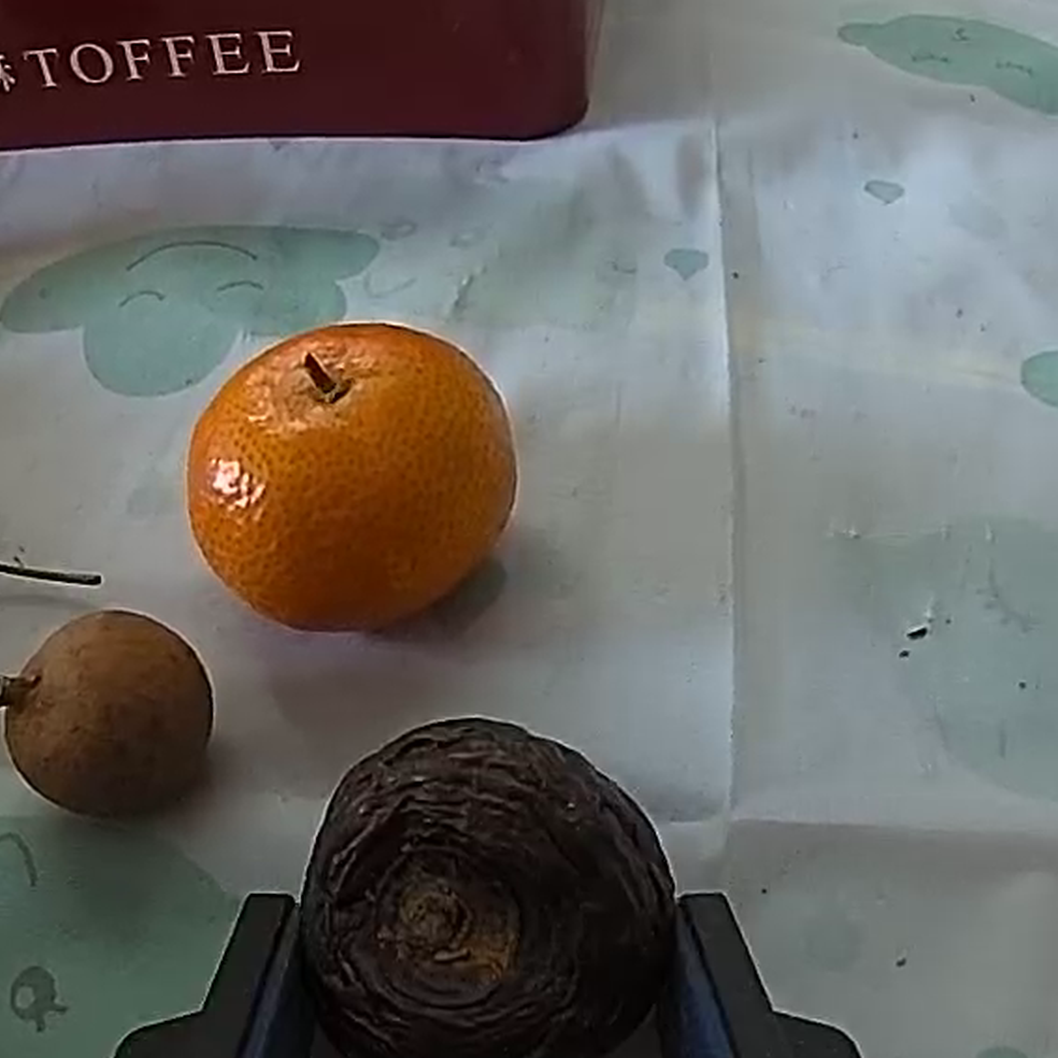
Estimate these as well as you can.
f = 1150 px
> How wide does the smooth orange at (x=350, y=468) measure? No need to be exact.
about 4 centimeters
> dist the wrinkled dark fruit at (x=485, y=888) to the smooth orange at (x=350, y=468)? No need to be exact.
about 5 centimeters
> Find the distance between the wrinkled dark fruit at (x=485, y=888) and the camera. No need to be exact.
about 11 centimeters
